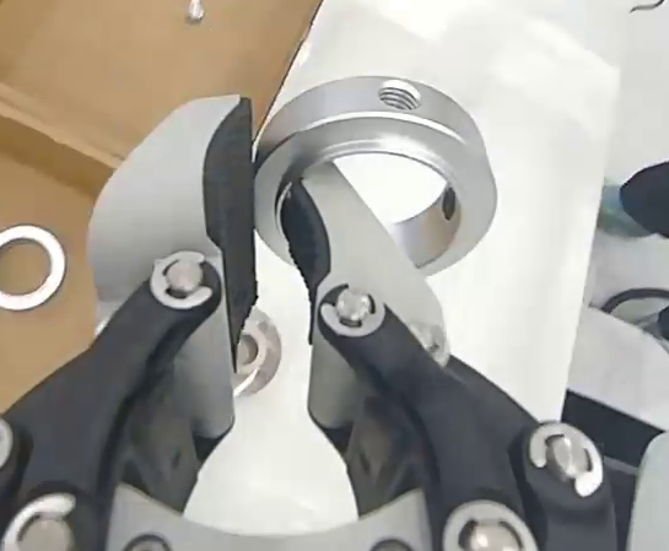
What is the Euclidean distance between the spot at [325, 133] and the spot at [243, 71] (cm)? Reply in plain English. Straight-line distance, the spot at [325, 133] to the spot at [243, 71]: 32.8 centimeters.
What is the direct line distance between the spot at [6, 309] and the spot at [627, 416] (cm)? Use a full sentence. The spot at [627, 416] lies at a distance from the spot at [6, 309] of about 83.1 centimeters.
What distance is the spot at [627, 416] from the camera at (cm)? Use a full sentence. Looking through the camera, the spot at [627, 416] is about 89.4 centimeters away.
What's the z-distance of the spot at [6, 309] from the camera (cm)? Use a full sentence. The distance from the camera to the spot at [6, 309] is 34.2 centimeters.
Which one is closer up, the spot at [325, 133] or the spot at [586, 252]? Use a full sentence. Between the spot at [325, 133] and the spot at [586, 252], the one closer to the camera is the spot at [325, 133].
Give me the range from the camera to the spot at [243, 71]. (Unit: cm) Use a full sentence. As far as I can tell, the spot at [243, 71] is 41.5 centimeters from the camera.
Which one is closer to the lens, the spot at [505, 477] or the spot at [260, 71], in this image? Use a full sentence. Of the spot at [260, 71] and the spot at [505, 477], the one nearer the lens is the spot at [505, 477].
